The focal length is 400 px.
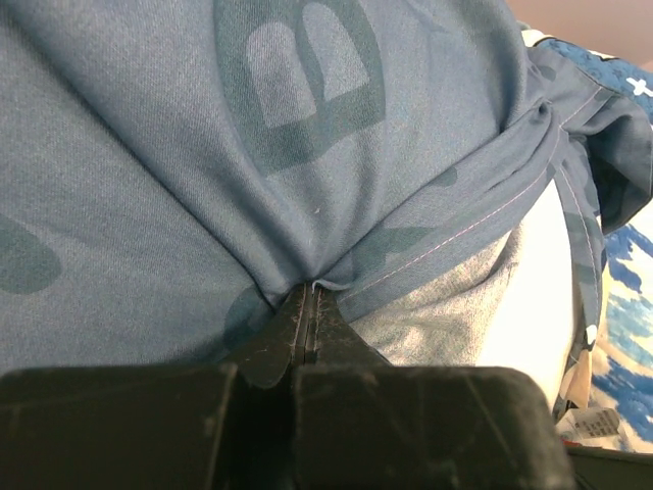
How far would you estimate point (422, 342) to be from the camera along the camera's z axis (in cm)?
13.5

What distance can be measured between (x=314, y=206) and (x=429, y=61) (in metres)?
0.072

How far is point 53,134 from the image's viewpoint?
9.6cm

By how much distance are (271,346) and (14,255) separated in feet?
0.216

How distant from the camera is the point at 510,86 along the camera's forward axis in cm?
16.9

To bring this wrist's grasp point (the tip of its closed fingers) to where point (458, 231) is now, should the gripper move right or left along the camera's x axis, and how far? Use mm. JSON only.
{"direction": "right", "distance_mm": 52}

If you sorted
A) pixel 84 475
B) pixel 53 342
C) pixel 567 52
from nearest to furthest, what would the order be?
pixel 84 475, pixel 53 342, pixel 567 52

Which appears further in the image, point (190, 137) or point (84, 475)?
point (190, 137)

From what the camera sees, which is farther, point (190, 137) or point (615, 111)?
point (615, 111)

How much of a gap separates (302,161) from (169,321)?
0.060 m

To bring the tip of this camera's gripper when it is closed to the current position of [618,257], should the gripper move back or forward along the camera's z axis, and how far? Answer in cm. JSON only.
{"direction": "forward", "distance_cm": 23.8}

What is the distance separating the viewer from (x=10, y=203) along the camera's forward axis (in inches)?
3.69

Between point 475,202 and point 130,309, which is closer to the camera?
point 130,309

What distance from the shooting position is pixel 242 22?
0.349 ft

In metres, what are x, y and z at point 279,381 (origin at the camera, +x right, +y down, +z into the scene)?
(-0.008, 0.021, 0.065)

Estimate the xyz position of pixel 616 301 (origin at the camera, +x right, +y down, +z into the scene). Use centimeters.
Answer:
(27.7, 4.9, 38.1)

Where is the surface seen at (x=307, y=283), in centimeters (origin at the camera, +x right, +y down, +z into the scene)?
(-0.7, 1.1, 13.6)

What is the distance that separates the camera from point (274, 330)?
0.327 feet

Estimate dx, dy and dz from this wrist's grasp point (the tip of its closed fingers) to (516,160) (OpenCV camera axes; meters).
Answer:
(0.083, -0.053, 0.014)

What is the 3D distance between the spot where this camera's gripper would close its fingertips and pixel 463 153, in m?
0.079

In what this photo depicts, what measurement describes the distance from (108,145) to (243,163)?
3.4cm

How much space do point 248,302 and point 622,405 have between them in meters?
0.401

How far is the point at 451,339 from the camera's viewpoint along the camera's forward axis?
0.137 m

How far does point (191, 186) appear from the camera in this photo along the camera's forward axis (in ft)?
0.357

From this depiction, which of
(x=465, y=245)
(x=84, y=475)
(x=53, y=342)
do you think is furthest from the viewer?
(x=465, y=245)

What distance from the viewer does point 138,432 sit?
3.1 centimetres

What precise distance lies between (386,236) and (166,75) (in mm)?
81
